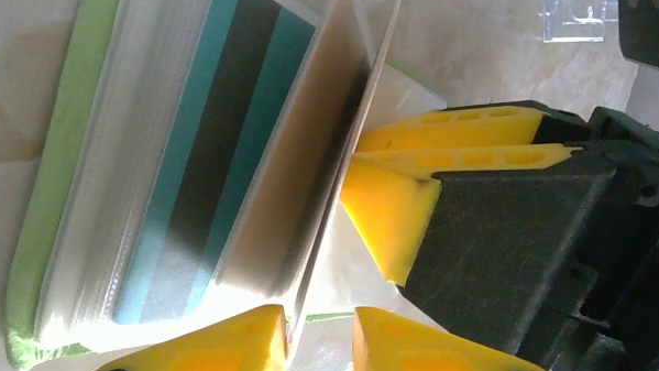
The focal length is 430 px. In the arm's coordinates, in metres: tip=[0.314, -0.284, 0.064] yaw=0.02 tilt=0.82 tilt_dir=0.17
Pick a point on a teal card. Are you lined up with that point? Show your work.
Teal card: pixel (213, 156)
Going straight down, the gripper lands at: (246, 280)
Offset right in the picture ≈ 0.004 m
Offset up in the picture ≈ 0.028 m
Picture right, in the arm's axes = (cos(yaw), sin(yaw)) = (cos(0.02), sin(0.02)) = (1.000, 0.020)
Picture up, in the arm's axes = (-sin(yaw), cos(yaw)) = (-0.020, 1.000)
Move = offset right × picture right + offset up × picture up = 0.004 × (1.000, 0.020) + 0.028 × (-0.020, 1.000) = (0.003, 0.028) m
Target = tip + move = (0.314, -0.284) + (0.003, 0.028) = (0.317, -0.256) m
Distance to move = √(0.003² + 0.028²) = 0.028 m
Lined up (within 0.02 m)? 0.028 ≥ 0.02, so no
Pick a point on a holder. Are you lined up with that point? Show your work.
Holder: pixel (76, 134)
Going straight down, the gripper lands at: (246, 280)
Offset right in the picture ≈ -0.027 m
Offset up in the picture ≈ 0.040 m
Picture right, in the arm's axes = (cos(yaw), sin(yaw)) = (cos(0.02), sin(0.02)) = (1.000, 0.020)
Picture up, in the arm's axes = (-sin(yaw), cos(yaw)) = (-0.020, 1.000)
Move = offset right × picture right + offset up × picture up = -0.027 × (1.000, 0.020) + 0.040 × (-0.020, 1.000) = (-0.028, 0.039) m
Target = tip + move = (0.314, -0.284) + (-0.028, 0.039) = (0.286, -0.245) m
Distance to move = √((-0.028)² + 0.039²) = 0.048 m
Lined up (within 0.02 m)? 0.048 ≥ 0.02, so no
